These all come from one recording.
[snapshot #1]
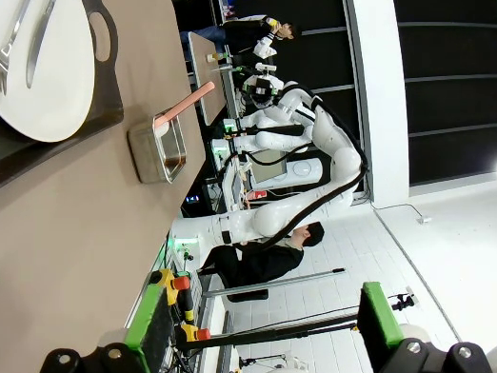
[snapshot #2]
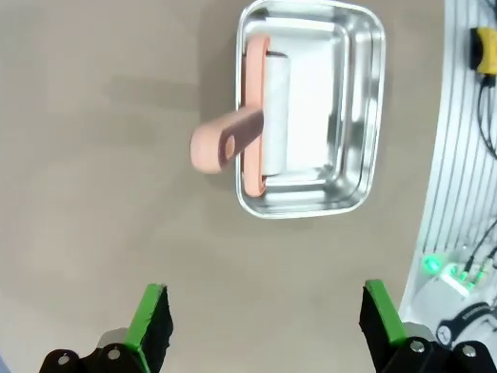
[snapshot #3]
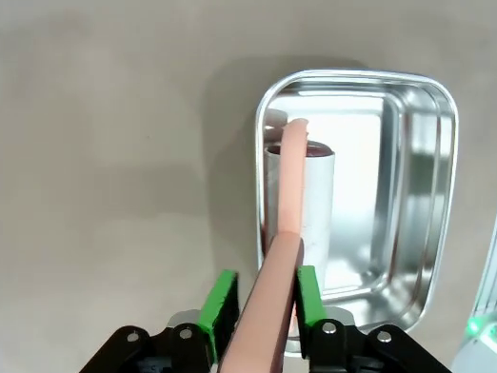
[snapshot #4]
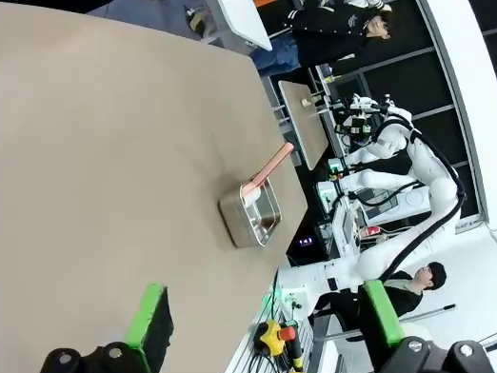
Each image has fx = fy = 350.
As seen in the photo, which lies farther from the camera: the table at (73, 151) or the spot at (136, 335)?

The table at (73, 151).

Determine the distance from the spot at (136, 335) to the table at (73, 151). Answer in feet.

1 foot.

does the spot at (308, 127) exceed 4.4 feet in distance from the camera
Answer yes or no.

Yes.

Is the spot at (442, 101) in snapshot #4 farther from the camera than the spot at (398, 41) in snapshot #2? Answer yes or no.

Yes.

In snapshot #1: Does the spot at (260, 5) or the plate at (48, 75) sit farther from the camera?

The spot at (260, 5).

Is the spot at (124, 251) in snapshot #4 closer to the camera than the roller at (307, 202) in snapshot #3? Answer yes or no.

No.

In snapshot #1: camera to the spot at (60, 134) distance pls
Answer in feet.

1 foot.

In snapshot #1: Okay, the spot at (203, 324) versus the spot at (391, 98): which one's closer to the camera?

The spot at (203, 324).

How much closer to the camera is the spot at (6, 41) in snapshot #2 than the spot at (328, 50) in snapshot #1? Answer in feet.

14 feet.

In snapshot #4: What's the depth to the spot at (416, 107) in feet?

15 feet.

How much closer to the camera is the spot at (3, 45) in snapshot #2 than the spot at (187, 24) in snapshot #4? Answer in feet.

10 feet.

